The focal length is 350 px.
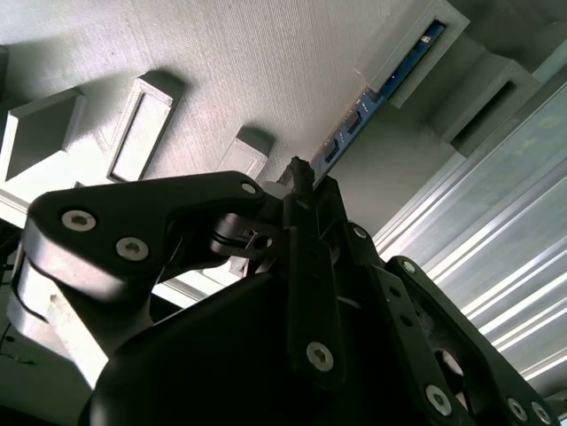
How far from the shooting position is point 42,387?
65.10 inches

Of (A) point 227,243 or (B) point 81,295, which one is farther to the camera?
(A) point 227,243

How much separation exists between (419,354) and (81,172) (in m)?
0.18

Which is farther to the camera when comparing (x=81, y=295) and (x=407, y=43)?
(x=407, y=43)

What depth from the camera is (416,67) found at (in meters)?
0.12

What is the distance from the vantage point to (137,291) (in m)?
0.07

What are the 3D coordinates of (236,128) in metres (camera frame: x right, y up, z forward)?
(-0.021, 0.038, 0.165)

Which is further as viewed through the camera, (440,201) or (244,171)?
(440,201)

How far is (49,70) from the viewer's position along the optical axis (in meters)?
0.16

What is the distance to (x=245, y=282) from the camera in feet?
0.28

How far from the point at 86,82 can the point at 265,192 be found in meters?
0.10

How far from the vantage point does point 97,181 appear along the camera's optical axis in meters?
0.19

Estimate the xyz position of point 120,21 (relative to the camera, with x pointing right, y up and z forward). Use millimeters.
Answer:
(-67, 78, 144)

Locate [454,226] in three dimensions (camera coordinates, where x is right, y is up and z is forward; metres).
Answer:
(0.094, -0.009, 0.191)

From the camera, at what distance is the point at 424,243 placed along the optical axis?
19.8 cm

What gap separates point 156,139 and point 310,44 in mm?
80

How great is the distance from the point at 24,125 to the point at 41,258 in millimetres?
90

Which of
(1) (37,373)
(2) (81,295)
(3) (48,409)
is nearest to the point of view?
(2) (81,295)

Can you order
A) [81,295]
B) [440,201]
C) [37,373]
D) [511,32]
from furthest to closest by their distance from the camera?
[37,373] > [440,201] > [511,32] > [81,295]

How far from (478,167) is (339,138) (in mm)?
75

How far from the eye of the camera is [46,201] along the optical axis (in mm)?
76

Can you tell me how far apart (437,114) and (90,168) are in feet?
0.56

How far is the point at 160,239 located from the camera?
0.08 meters
